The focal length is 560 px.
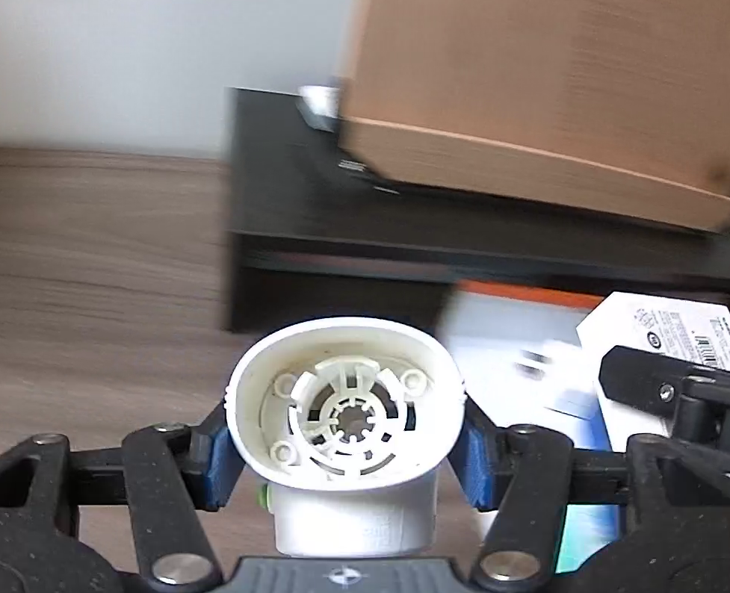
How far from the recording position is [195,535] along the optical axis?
0.07 metres

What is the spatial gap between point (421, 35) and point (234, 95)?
0.16 m

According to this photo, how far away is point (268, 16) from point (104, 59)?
139 millimetres

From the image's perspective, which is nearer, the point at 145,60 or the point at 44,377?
the point at 44,377

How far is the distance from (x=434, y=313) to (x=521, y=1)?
0.21m

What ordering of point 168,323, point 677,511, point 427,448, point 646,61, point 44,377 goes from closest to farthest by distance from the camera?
point 677,511 → point 427,448 → point 44,377 → point 168,323 → point 646,61

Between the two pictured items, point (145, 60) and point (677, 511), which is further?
point (145, 60)

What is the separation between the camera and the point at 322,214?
0.31 meters

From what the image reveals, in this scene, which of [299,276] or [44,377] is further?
[299,276]

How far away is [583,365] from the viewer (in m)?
0.33

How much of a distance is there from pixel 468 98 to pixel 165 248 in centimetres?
22.7

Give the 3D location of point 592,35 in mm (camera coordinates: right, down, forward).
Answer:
(159, -179, 333)

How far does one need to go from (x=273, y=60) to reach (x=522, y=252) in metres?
0.26

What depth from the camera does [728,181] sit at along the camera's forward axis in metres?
0.42

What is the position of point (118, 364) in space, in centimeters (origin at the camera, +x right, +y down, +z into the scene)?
(-13.7, 3.9, 28.7)

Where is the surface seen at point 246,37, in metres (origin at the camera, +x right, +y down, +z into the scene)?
(-0.094, -0.207, 0.405)

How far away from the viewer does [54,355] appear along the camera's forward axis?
0.908 ft

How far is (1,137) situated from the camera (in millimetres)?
406

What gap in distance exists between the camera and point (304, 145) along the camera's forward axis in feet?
1.18

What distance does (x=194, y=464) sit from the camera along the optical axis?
10.3cm

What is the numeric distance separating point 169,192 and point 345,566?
40.0 cm

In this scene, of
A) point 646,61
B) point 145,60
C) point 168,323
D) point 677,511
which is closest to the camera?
point 677,511

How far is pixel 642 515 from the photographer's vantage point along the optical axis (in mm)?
70
